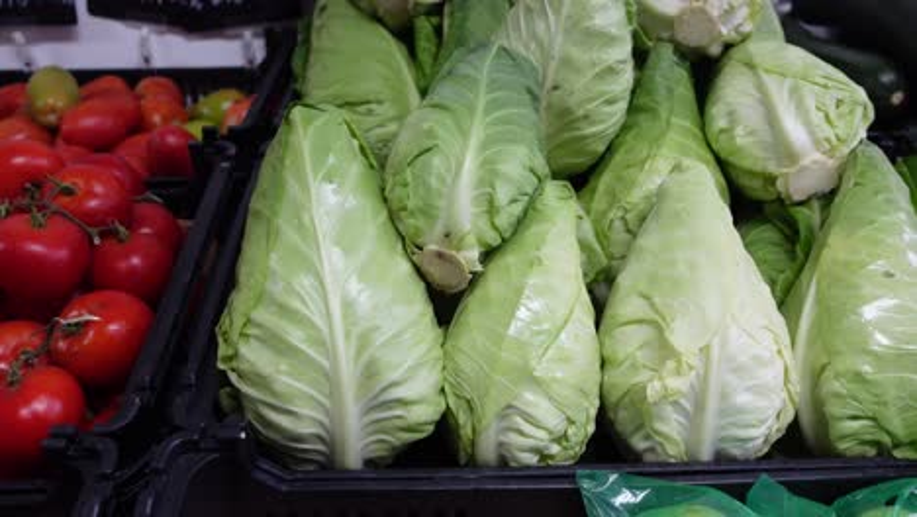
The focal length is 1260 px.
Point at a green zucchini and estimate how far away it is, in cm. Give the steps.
Location: (857, 69)
Edge pixels: (782, 18), (906, 104)
Apparent size = √((906 − 782)² + (104 − 18)²) = 151 px
True size ≈ 13.2 cm
Distance from the camera = focal length × true size ÷ apparent size = 1260 × 13.2 ÷ 151 = 110.1 cm
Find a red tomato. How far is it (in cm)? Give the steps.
Location: (102, 337)
Edge pixels: (73, 373), (134, 296)
Apparent size = √((134 − 73)² + (373 − 296)²) = 98 px
True size ≈ 6.5 cm
Distance from the camera = focal length × true size ÷ apparent size = 1260 × 6.5 ÷ 98 = 83.6 cm
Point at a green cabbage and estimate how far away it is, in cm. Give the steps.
Location: (328, 306)
Edge pixels: (300, 106), (351, 467)
Apparent size = √((351 − 300)² + (467 − 106)²) = 365 px
True size ≈ 21.9 cm
Distance from the camera = focal length × true size ÷ apparent size = 1260 × 21.9 ÷ 365 = 75.6 cm
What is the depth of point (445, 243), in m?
0.769
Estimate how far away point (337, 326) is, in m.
0.752
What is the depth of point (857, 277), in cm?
80.9
